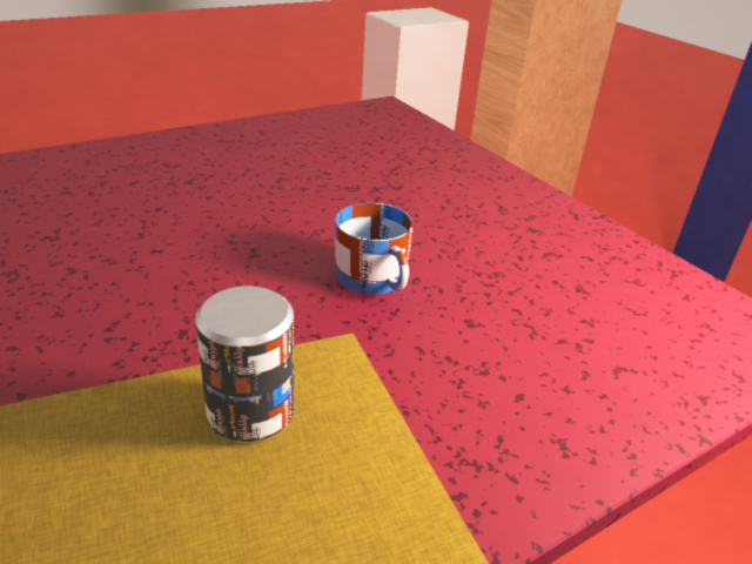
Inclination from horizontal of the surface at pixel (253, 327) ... 0°
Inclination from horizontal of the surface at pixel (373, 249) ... 89°
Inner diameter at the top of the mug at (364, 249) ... 8.2 centimetres
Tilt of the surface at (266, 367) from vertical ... 0°
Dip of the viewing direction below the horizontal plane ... 34°
